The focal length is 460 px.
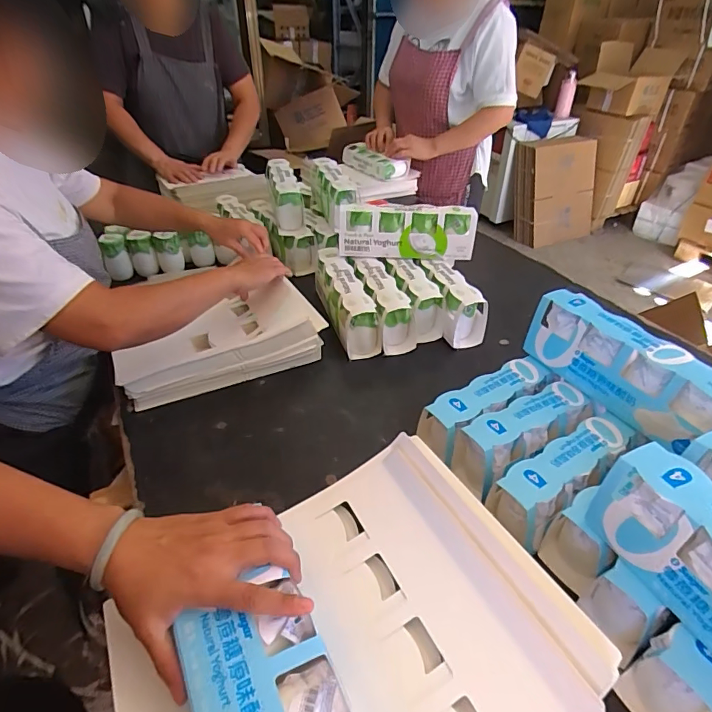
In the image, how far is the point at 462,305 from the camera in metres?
0.821

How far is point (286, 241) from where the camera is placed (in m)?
1.069

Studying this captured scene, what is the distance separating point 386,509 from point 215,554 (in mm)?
177

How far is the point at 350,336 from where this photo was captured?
0.817 metres

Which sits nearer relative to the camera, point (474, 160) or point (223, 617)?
point (223, 617)

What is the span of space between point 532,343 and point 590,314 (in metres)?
0.089

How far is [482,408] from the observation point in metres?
0.609

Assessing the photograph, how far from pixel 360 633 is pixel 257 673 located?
0.101 metres

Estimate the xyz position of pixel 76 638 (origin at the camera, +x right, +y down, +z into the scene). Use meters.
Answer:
(-0.745, 0.753, 1.227)

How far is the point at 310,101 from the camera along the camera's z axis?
6.490ft

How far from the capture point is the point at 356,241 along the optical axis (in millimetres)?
916

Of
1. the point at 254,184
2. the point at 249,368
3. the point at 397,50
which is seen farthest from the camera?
the point at 397,50

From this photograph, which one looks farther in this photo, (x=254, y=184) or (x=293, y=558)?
(x=254, y=184)

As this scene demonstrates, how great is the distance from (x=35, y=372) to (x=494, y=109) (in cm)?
136.4

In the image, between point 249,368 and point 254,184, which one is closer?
point 249,368

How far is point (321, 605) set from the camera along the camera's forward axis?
0.410 m

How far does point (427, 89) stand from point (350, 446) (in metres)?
1.215

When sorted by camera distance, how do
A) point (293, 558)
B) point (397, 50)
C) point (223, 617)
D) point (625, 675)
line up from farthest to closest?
point (397, 50) > point (625, 675) > point (293, 558) > point (223, 617)

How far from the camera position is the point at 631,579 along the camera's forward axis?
428 mm

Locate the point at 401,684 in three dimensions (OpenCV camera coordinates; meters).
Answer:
(0.036, 0.258, 0.362)

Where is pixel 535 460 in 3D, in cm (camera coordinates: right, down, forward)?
(21.1, 12.3, 54.1)

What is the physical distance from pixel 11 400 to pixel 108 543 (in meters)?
0.462

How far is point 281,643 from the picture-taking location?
34.2 centimetres
